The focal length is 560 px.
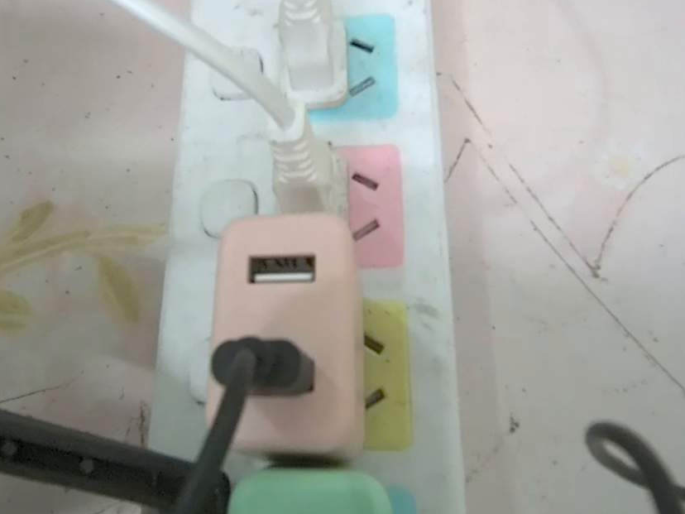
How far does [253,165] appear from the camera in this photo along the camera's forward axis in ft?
0.559

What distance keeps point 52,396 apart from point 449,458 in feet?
0.404

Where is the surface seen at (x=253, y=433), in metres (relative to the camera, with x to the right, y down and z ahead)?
(-0.015, 0.028, 0.094)

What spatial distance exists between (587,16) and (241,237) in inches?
6.37

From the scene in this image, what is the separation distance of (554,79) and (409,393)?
11.8 centimetres

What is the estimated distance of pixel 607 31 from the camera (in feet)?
0.658

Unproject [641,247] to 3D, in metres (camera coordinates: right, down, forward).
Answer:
(0.091, -0.003, 0.178)

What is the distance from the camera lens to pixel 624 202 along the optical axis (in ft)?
0.599

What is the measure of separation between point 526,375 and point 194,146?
0.396 feet

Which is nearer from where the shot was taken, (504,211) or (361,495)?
(361,495)

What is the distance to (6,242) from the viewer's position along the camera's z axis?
0.188 metres

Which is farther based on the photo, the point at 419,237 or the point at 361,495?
the point at 419,237

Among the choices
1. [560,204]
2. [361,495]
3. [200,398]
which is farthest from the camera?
[560,204]

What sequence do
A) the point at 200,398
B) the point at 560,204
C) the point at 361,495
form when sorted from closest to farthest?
the point at 361,495 → the point at 200,398 → the point at 560,204

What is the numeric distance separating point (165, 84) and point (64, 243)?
0.066 meters

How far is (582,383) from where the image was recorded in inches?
6.60

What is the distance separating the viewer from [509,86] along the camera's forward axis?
0.644 ft

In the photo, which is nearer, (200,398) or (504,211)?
(200,398)

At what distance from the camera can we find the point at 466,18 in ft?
0.673

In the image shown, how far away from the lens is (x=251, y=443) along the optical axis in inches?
3.69

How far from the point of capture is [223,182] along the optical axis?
16.9cm

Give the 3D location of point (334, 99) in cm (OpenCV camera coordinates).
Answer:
(-0.3, -4.3, 16.3)
